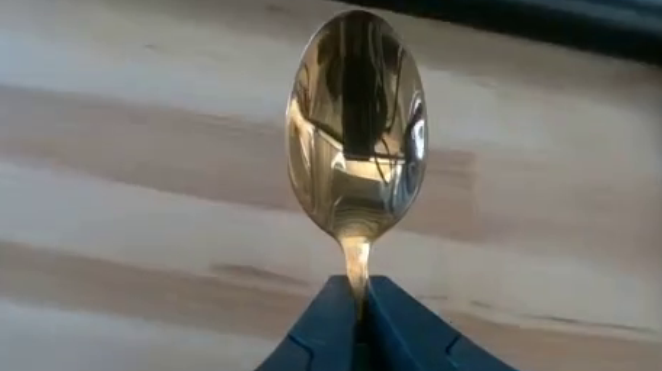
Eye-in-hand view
The estimated depth of the gold bowl at pixel [353, 118] from the camera is 4.3 in.
The z-distance from the camera to the spot at pixel [636, 125] is 8.0 in.
From where the picture was taken, the spot at pixel [392, 368] is about 3.0 in away.
